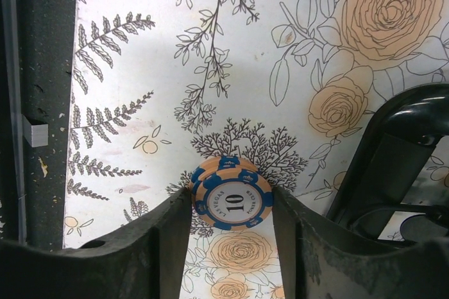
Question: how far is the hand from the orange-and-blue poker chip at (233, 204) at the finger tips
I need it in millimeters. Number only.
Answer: 11

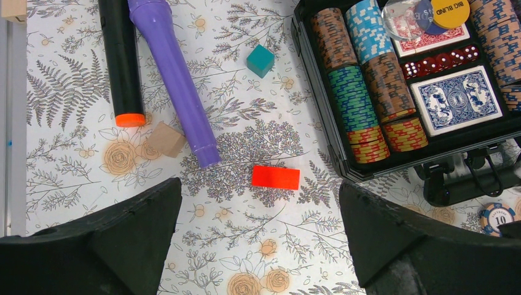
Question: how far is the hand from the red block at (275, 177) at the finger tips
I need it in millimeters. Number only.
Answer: 159

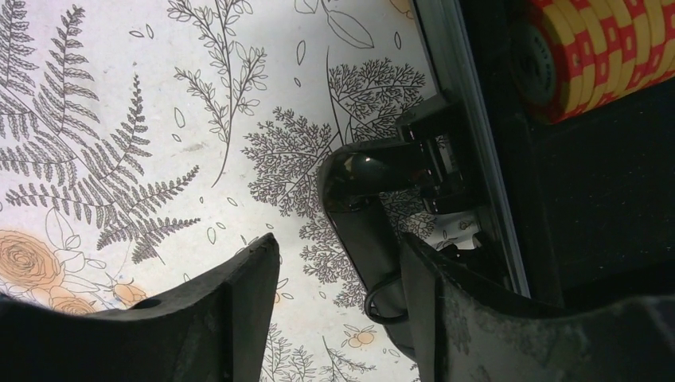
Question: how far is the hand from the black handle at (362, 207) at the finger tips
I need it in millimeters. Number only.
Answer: 22

